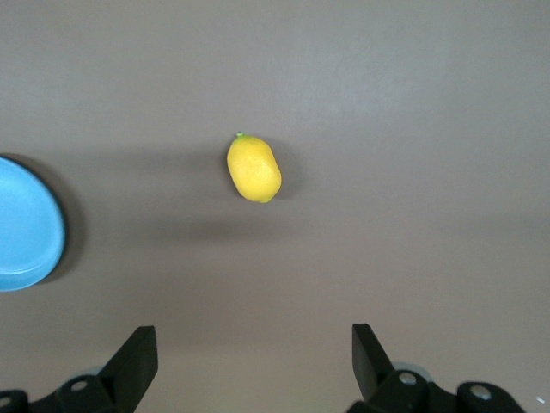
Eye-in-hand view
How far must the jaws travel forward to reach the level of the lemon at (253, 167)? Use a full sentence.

Moving straight along its axis, the tool tip reaches the level of the lemon at (253, 167) after 253 mm.

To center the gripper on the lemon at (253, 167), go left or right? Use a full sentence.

From the hand's current position, the lemon at (253, 167) is to the left.

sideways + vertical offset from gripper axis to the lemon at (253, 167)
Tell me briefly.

You'd move 16 mm to the left and 80 mm up.

